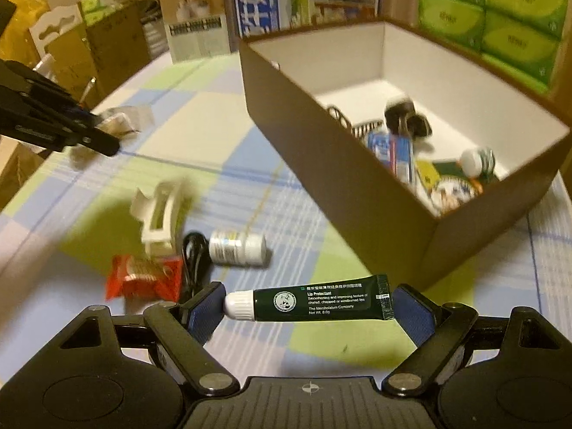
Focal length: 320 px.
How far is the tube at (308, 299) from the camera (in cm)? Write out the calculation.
True size ≈ 1.6 cm
Endpoints: (308, 285), (309, 321)
Size in pixels = √((309 - 308)² + (321 - 285)²) = 36 px
Depth = focal length · true size / size in pixels = 320 · 1.6 / 36 = 14.2 cm
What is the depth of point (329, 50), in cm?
43.9
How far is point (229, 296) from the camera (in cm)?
13.4
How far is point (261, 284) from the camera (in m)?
0.274
